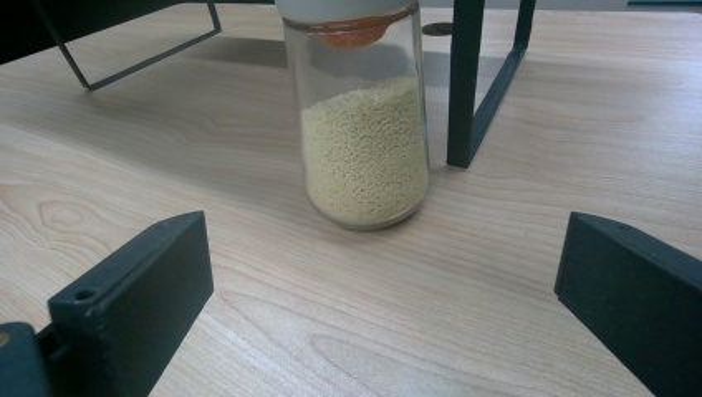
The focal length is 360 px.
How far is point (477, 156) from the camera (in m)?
0.220
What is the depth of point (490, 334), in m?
0.136
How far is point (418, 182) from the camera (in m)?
0.170
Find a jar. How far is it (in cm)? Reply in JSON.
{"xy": [351, 37], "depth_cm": 12.4}
